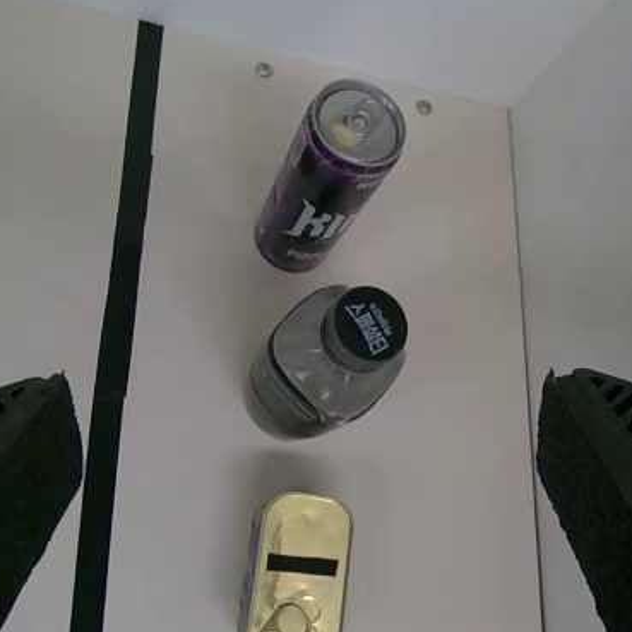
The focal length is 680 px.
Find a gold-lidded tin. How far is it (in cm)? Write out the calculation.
Location: (293, 590)
Opposite edges: (245, 579), (344, 589)
Apparent span = sqrt((344 - 245)**2 + (589 - 579)**2) = 100 px
Actual span ~ 5.9 cm
Depth = focal length * actual span / apparent span = 680 * 5.9 / 100 = 40.1 cm
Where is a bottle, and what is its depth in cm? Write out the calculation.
Location: (331, 358)
Opposite edges: (283, 319), (370, 406)
Apparent span = sqrt((370 - 283)**2 + (406 - 319)**2) = 123 px
Actual span ~ 6.4 cm
Depth = focal length * actual span / apparent span = 680 * 6.4 / 123 = 35.4 cm
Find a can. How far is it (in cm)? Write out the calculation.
Location: (350, 136)
Opposite edges: (290, 153), (366, 203)
Apparent span = sqrt((366 - 290)**2 + (203 - 153)**2) = 91 px
Actual span ~ 5.2 cm
Depth = focal length * actual span / apparent span = 680 * 5.2 / 91 = 38.9 cm
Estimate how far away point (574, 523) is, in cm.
10.0
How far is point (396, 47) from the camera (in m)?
0.541
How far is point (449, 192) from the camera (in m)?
0.564
